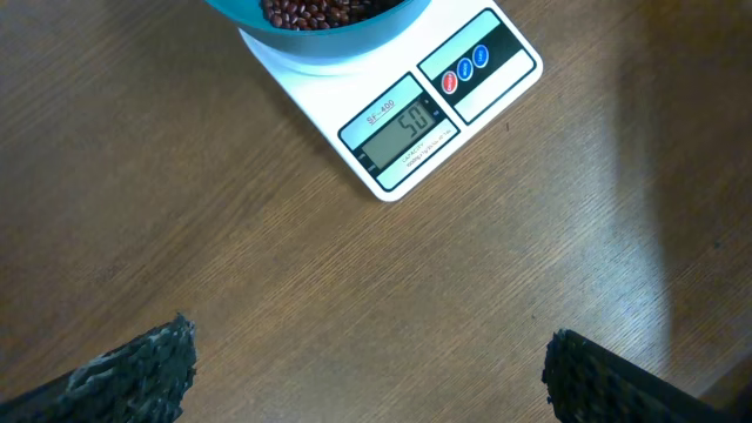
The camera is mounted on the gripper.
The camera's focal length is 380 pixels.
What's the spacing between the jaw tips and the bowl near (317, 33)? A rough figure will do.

15 cm.

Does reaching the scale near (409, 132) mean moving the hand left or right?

Right, that's it.

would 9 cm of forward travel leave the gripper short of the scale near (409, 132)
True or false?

true

